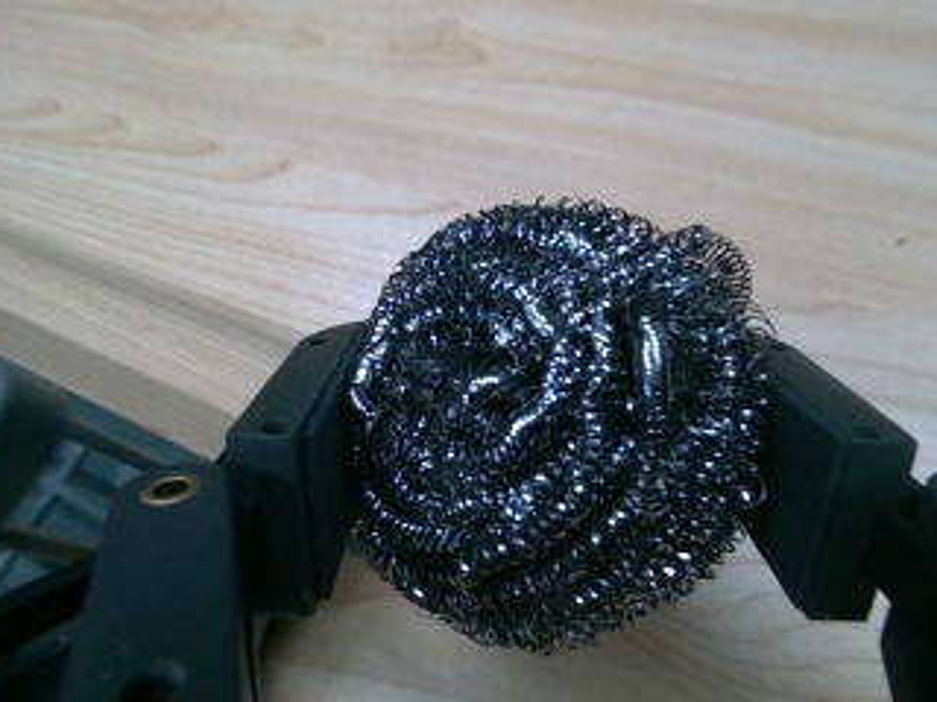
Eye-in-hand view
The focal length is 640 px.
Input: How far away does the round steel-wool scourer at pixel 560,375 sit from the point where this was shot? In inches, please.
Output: 3.1 in
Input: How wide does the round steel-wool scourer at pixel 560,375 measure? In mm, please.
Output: 52 mm
